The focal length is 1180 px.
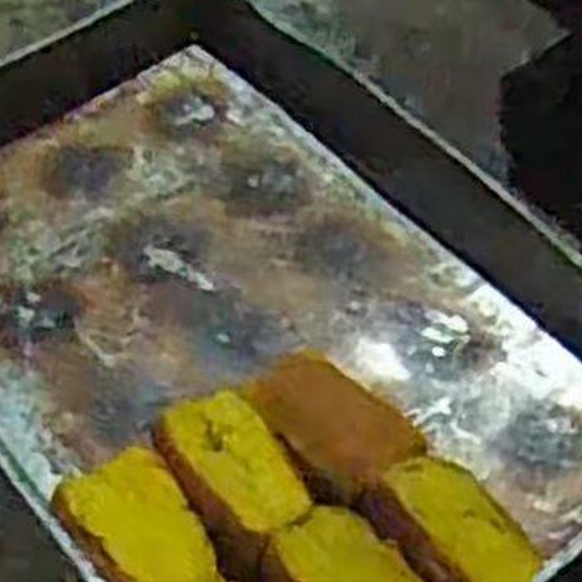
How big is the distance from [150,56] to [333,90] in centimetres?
17.4

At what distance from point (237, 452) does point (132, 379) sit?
120 mm

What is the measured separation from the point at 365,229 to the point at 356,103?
10.8 cm

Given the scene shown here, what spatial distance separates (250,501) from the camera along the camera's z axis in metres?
0.746

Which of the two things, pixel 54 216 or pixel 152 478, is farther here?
pixel 54 216

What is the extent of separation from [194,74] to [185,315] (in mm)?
245

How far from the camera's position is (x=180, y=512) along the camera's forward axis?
0.745m

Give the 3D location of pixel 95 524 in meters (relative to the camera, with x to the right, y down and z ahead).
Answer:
(-0.123, 0.146, 0.737)

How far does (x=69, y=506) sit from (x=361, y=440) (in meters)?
0.194

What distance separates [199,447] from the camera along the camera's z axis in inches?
30.21

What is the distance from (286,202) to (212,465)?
25.8cm

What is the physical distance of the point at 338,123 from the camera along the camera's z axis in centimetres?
96.1

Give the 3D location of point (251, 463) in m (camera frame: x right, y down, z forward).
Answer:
(-0.025, 0.112, 0.760)

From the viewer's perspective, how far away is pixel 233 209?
933 mm

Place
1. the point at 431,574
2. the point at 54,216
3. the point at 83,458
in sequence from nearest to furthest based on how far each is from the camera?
the point at 431,574 → the point at 83,458 → the point at 54,216

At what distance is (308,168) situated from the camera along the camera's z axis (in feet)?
3.149

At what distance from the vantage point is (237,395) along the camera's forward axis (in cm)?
79.3

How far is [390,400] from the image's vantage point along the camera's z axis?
0.824 meters

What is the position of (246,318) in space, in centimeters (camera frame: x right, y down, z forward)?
(-3.3, 2.1, 87.7)

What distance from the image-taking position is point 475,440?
0.803 meters

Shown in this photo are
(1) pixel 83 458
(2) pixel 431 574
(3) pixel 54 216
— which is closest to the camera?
(2) pixel 431 574

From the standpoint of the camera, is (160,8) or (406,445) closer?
(406,445)

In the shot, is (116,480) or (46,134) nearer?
(116,480)
